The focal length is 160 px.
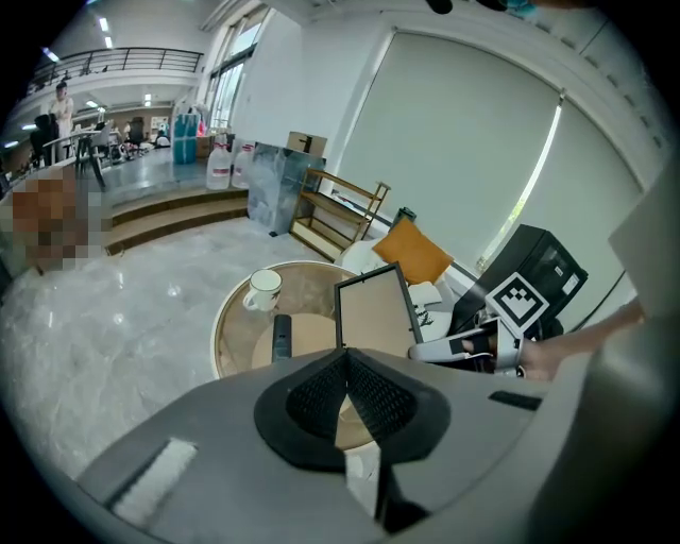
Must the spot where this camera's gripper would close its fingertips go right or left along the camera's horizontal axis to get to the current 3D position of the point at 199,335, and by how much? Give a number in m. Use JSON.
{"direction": "left", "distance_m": 0.725}

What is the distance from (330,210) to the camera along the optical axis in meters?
1.274

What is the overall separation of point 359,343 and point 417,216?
149.7 centimetres

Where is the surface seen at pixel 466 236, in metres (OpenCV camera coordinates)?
(1.146, -0.310, 1.253)

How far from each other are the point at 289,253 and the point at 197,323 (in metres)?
0.886

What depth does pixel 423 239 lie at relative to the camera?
1181 mm

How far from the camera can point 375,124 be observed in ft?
4.096

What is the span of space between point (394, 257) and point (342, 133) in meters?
1.351

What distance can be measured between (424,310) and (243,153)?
244.5 centimetres

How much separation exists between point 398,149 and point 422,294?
4.355 feet

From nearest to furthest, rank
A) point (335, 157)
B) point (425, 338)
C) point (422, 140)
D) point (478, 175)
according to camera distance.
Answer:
point (425, 338)
point (478, 175)
point (422, 140)
point (335, 157)

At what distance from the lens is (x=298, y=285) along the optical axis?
2.098ft

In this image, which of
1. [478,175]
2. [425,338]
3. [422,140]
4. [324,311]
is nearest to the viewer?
[324,311]

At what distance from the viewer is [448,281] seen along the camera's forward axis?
4.210ft

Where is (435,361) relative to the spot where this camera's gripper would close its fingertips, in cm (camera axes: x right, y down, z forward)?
(11.2, 6.7, 6.6)

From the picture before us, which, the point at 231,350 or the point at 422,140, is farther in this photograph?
the point at 422,140

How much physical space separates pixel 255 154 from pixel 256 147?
7.1cm

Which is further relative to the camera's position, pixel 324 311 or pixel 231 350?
pixel 324 311

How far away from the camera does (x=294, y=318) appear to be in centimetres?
69.1

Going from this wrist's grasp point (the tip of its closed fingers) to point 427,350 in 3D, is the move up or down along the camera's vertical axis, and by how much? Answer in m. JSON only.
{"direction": "down", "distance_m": 0.054}

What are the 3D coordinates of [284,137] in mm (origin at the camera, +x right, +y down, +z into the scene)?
(-714, -1618, 1570)

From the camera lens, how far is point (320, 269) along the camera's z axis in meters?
0.657

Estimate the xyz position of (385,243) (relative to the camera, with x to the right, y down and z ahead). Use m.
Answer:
(0.333, -0.205, 1.229)

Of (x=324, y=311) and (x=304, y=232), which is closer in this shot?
(x=324, y=311)

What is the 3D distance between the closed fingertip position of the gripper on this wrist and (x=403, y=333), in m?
0.160

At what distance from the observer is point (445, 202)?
1245mm

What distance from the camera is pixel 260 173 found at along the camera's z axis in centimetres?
125.5
